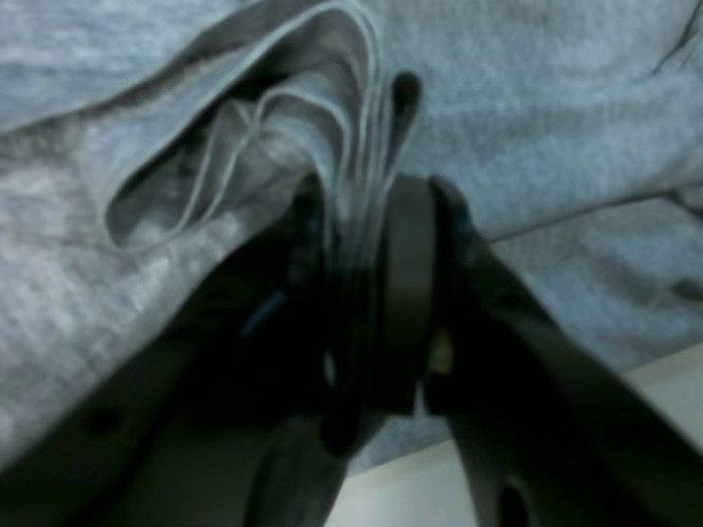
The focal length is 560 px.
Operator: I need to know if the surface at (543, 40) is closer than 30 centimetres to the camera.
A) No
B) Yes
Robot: B
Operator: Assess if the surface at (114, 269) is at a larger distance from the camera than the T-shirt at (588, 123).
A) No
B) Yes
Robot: A
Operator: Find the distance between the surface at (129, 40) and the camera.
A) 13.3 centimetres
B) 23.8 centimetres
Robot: A
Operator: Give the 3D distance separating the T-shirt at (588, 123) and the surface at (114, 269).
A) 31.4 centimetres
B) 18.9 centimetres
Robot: B
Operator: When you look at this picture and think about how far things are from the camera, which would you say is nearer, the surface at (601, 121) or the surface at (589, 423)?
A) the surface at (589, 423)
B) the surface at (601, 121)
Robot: A
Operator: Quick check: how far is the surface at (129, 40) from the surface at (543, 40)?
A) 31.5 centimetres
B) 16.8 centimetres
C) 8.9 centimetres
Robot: B
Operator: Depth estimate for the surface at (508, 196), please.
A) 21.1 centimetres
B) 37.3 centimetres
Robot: A
